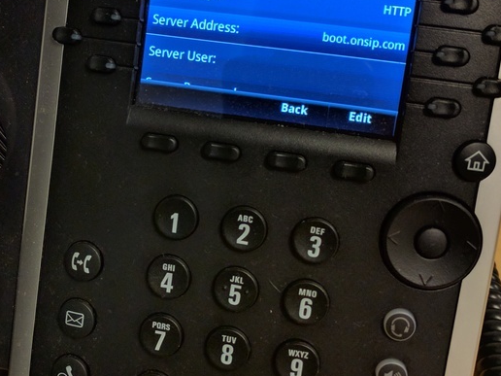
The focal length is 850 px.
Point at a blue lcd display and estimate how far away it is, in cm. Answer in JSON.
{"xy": [280, 20], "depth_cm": 22.9}
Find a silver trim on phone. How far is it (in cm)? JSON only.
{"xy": [43, 150], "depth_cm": 24.0}
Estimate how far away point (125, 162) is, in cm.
23.5
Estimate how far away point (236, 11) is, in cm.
23.1
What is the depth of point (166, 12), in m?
0.235
